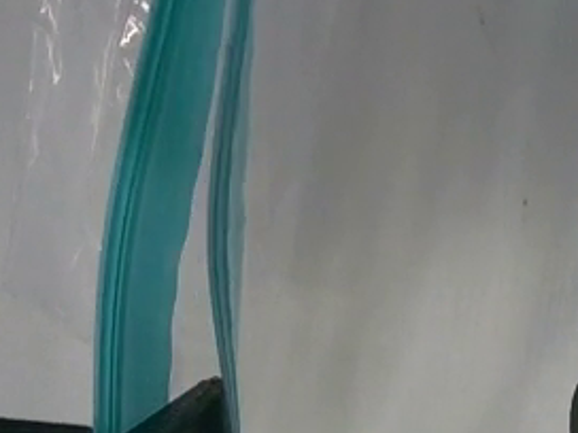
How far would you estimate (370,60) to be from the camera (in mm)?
251

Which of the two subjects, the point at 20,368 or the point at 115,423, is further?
the point at 20,368

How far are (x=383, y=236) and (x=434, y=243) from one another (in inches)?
0.69

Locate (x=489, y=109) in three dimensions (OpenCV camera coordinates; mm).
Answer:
(57, -30, 233)

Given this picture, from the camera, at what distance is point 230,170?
0.29m

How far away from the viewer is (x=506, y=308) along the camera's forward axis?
243 mm

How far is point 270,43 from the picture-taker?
0.27 metres

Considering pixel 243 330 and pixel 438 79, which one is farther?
pixel 243 330

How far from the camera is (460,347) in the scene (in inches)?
10.03

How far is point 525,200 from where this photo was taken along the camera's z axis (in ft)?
0.76

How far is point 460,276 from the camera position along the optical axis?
0.25 metres

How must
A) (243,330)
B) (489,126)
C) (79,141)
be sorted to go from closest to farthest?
1. (489,126)
2. (243,330)
3. (79,141)

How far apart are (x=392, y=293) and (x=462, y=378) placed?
3.5 cm

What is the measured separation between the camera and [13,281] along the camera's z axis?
0.37m

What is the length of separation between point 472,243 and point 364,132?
4.8 centimetres

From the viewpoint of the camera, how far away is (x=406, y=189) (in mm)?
253

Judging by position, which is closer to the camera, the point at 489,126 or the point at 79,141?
the point at 489,126

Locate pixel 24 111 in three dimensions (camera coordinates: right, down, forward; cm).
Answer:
(-9.9, -3.9, 33.8)

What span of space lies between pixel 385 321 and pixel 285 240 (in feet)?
0.14

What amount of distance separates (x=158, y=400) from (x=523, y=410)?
5.71 inches

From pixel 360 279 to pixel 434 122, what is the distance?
5.8 centimetres

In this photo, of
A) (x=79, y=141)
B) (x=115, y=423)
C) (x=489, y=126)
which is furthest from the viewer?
(x=79, y=141)

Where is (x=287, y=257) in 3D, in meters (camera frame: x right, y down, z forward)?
(0.000, 0.014, 0.284)
